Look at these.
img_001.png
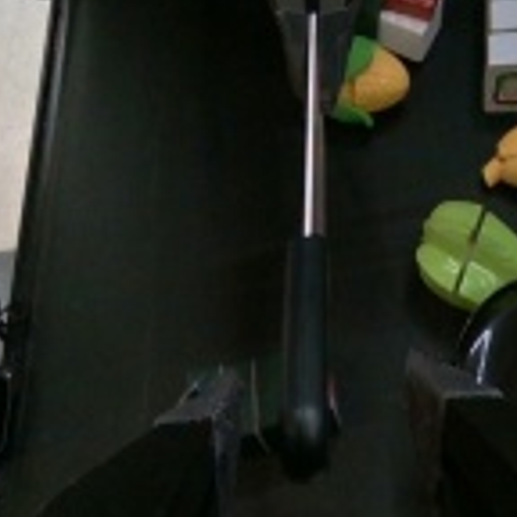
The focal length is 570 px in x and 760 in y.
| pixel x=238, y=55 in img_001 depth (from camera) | 16.8 inches |
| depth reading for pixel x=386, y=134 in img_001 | 14.4 inches |
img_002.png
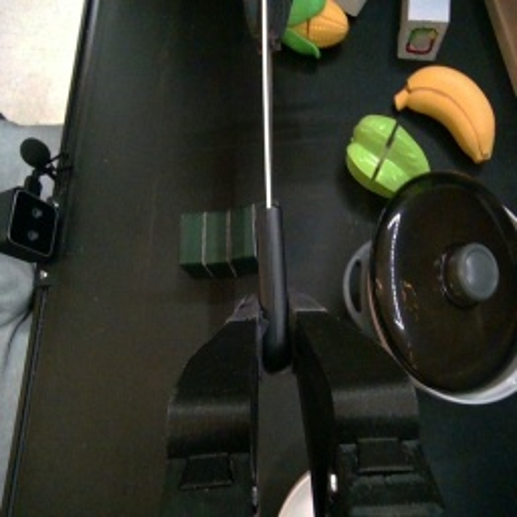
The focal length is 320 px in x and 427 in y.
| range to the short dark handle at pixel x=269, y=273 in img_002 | 4.7 inches |
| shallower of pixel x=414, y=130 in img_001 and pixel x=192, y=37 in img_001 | pixel x=414, y=130 in img_001 |
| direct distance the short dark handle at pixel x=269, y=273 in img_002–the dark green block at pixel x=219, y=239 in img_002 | 4.7 inches |
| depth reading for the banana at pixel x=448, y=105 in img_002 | 9.7 inches |
